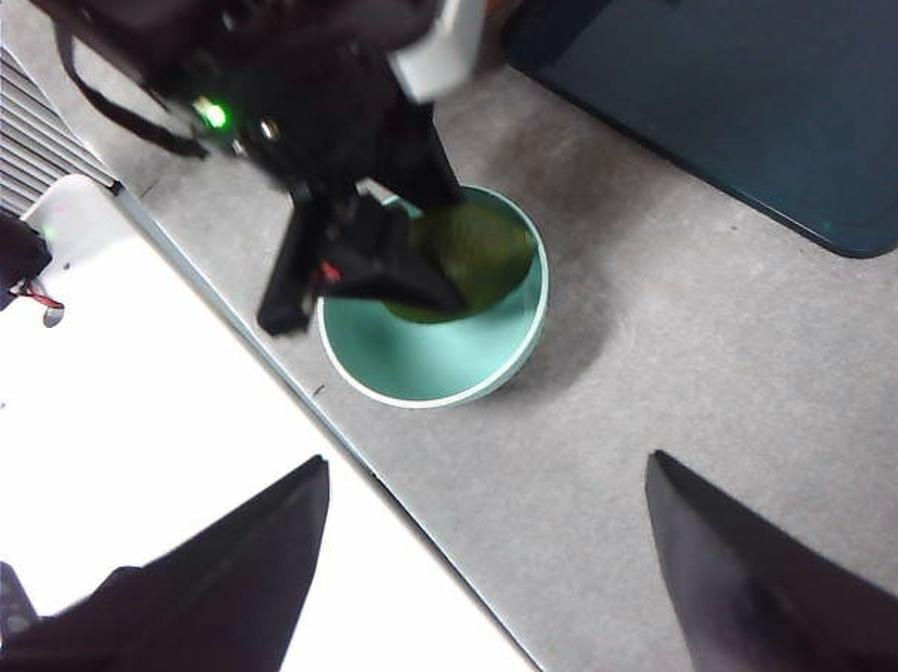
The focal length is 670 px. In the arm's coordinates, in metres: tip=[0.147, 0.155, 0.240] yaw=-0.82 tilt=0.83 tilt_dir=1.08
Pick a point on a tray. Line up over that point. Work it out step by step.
Tray: pixel (728, 79)
Going straight down, the gripper lands at: (639, 555)
Offset right in the image ~ 0.071 m
Offset up in the image ~ 0.252 m
Image right, in the arm's axes = (cos(yaw), sin(yaw)) = (cos(-0.82), sin(-0.82)) = (0.682, -0.731)
Image up, in the arm's axes = (-sin(yaw), cos(yaw)) = (0.731, 0.682)
Move = offset right * image right + offset up * image up = 0.071 * (0.682, -0.731) + 0.252 * (0.731, 0.682) = (0.233, 0.120) m
Target = tip + move = (0.147, 0.155) + (0.233, 0.120) = (0.380, 0.275) m
Distance to move = sqrt(0.233**2 + 0.120**2) = 0.262 m
Lined up to begin with (within 0.02 m)? 0.262 >= 0.02, so no
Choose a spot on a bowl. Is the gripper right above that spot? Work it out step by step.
Bowl: pixel (446, 349)
Going straight down, the gripper lands at: (639, 555)
Offset right in the image ~ -0.094 m
Offset up in the image ~ 0.106 m
Image right, in the arm's axes = (cos(yaw), sin(yaw)) = (cos(-0.82), sin(-0.82)) = (0.682, -0.731)
Image up, in the arm's axes = (-sin(yaw), cos(yaw)) = (0.731, 0.682)
Move = offset right * image right + offset up * image up = -0.094 * (0.682, -0.731) + 0.106 * (0.731, 0.682) = (0.013, 0.141) m
Target = tip + move = (0.147, 0.155) + (0.013, 0.141) = (0.160, 0.296) m
Distance to move = sqrt(0.013**2 + 0.141**2) = 0.142 m
Lined up (within 0.02 m)? 0.142 >= 0.02, so no
